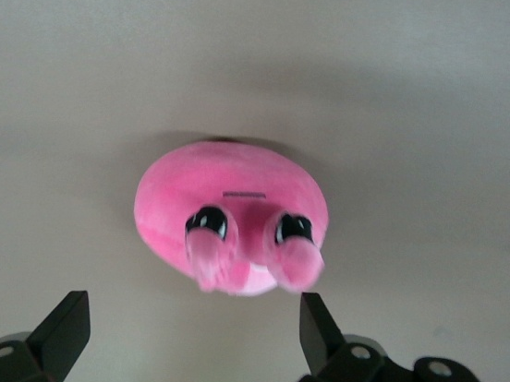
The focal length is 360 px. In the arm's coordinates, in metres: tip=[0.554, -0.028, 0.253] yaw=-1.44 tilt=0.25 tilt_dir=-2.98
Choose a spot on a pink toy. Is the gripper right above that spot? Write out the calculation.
Pink toy: at (229, 211)
Spot straight below the gripper: (201, 219)
Error right in the image ≈ 0.021 m
Error up in the image ≈ -0.002 m
Image right, in the arm's axes = (cos(yaw), sin(yaw)) = (cos(-1.44), sin(-1.44)) = (0.130, -0.991)
Image up, in the arm's axes = (-sin(yaw), cos(yaw)) = (0.991, 0.130)
Move = error right · image right + error up · image up = 0.021 · (0.130, -0.991) + (-0.002) · (0.991, 0.130) = (0.001, -0.021) m
New position = tip + move = (0.554, -0.028) + (0.001, -0.021) = (0.555, -0.049) m
Distance to move = √(0.001² + (-0.021)²) = 0.021 m
Lined up (within 0.02 m)? 0.021 ≥ 0.02, so no
